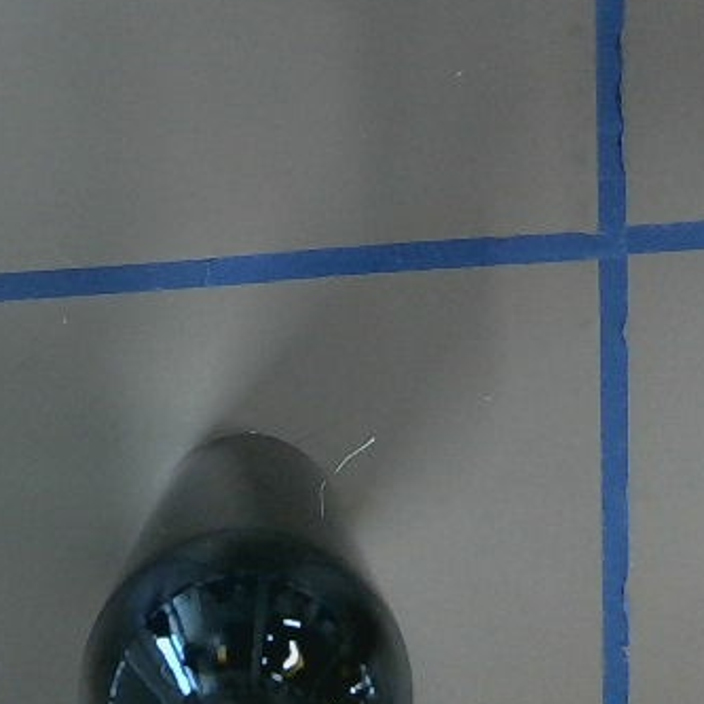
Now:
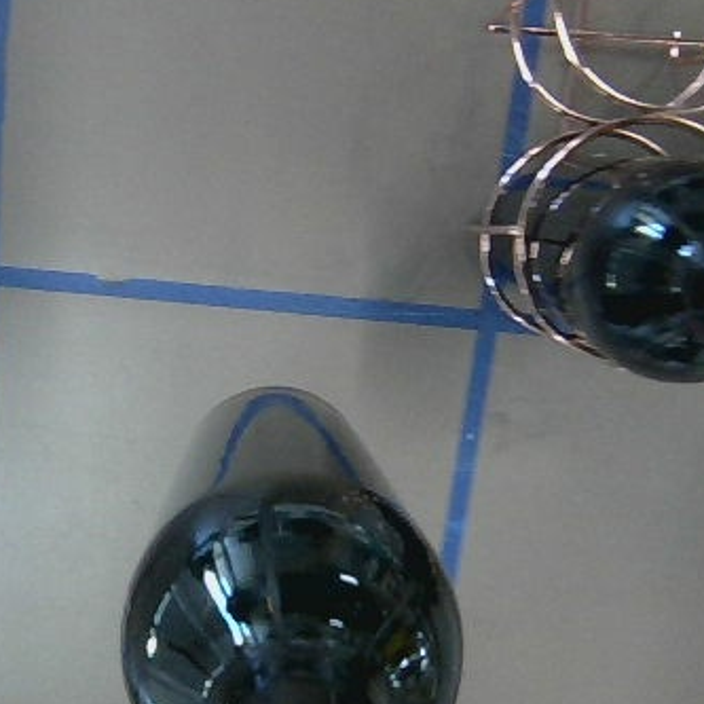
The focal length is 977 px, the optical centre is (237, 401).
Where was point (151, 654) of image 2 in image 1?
moved
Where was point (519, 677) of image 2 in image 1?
out of view
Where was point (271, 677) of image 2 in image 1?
moved
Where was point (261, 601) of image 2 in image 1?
moved
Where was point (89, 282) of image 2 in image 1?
out of view
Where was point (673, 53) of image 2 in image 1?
out of view
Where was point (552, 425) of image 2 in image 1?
out of view
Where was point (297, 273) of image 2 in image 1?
out of view
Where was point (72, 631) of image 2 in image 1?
out of view
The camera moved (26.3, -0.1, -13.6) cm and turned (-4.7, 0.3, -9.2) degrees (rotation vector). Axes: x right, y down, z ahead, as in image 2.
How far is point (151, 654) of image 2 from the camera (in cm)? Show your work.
Match in image 1: it moved, so can't triangulate
Depth by eye ≈ 19.1 cm
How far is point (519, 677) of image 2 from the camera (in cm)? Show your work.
Match in image 1: out of view, so can't triangulate
Depth by eye ≈ 50.6 cm
